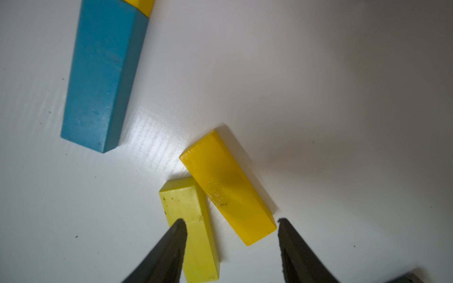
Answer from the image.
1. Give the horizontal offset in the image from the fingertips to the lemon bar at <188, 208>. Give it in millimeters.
left: 32 millimeters
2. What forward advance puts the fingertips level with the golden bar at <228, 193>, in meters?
around 0.03 meters
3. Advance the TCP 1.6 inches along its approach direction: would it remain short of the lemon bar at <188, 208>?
nope
